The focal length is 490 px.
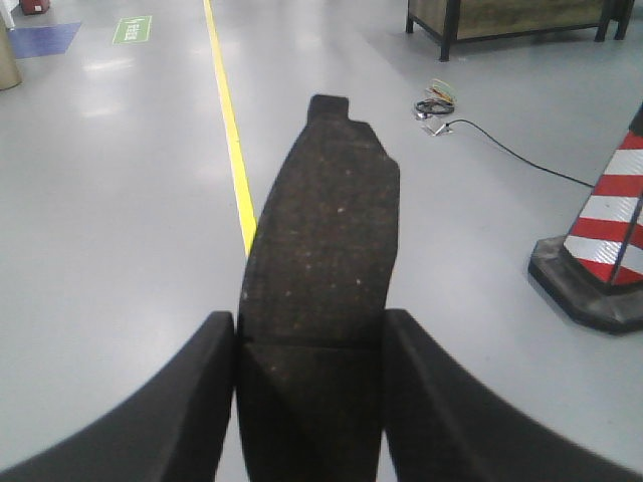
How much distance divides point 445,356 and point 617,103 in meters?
2.934

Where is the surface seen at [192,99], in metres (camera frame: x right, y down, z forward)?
(-0.660, -0.675, 2.789)

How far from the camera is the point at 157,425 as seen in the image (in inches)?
3.00

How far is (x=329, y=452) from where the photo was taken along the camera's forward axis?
11.3 centimetres

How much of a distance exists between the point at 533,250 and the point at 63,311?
147.0 cm

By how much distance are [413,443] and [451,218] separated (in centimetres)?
179.0

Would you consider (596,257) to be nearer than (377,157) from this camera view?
No

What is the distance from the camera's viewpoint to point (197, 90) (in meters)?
2.898

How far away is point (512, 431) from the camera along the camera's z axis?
74 mm

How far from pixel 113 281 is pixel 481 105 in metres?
1.962

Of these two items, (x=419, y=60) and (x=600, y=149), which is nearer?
(x=600, y=149)

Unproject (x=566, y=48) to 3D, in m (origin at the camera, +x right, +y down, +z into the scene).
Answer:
(1.633, -1.095, 3.188)

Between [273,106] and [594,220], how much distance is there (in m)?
1.734

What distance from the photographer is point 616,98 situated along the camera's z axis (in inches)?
101.26

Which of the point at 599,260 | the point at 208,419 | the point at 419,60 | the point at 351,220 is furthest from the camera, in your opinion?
the point at 419,60

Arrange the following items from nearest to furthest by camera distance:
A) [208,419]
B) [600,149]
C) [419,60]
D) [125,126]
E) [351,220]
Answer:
[208,419], [351,220], [600,149], [125,126], [419,60]

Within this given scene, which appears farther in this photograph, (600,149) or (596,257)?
(600,149)

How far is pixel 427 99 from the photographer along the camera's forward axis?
259.2 centimetres

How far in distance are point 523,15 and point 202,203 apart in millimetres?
2384

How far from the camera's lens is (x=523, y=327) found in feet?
4.565

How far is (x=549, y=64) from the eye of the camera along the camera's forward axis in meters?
2.974

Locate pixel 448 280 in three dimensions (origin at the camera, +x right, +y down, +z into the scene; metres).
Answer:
(0.433, 0.190, 1.553)

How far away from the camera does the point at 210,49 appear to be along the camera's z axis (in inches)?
138.08
